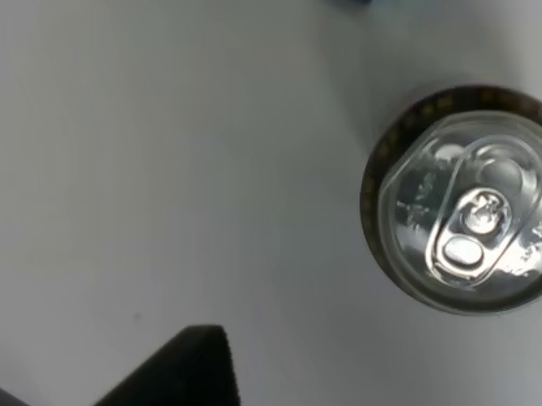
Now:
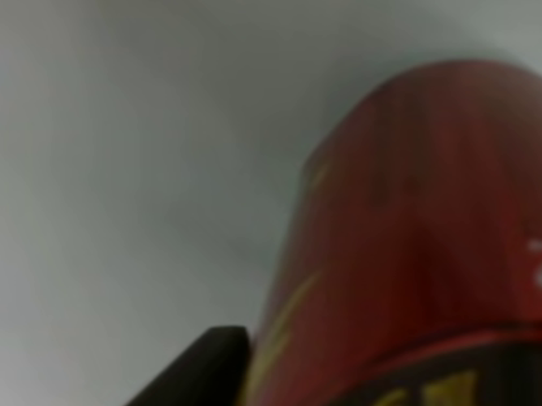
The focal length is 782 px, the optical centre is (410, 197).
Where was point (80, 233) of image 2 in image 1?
[238, 180]
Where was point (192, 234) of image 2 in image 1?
[297, 180]
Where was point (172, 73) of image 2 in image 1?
[292, 91]
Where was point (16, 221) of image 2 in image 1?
[206, 175]
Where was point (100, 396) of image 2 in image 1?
[241, 283]
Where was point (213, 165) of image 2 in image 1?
[310, 140]
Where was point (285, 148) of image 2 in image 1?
[348, 129]
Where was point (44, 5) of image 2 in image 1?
[233, 59]
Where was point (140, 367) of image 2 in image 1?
[264, 263]
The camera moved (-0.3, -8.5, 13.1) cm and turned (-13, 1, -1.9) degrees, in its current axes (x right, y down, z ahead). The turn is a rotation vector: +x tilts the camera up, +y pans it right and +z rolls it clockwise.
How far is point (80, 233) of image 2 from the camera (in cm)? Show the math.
Match in image 1: (238, 180)
Lens distortion: small
With the camera's turn undone = (238, 180) rotated by (13, -1, 1.9) degrees = (221, -8)
Parallax in y = -8 - 233 = -241 px
Pixels from centre = -8 - 197 = -205 px
Depth = (focal length * move down - pixels from centre * move ahead) / parallax = (782 * (-8.5) - (-205) * 13.1) / (-241) = (-6647 - (-2685.5)) / (-241) = -3961.5 / (-241) = 16.4 cm
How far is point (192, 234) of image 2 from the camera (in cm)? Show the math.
Match in image 1: (297, 180)
Lens distortion: small
With the camera's turn undone = (297, 180) rotated by (13, -1, 1.9) degrees = (283, -6)
Parallax in y = -6 - 234 = -240 px
Pixels from centre = -6 - 197 = -203 px
Depth = (focal length * move down - pixels from centre * move ahead) / parallax = (782 * (-8.5) - (-203) * 13.1) / (-240) = (-6647 - (-2659.3)) / (-240) = -3987.7 / (-240) = 16.6 cm
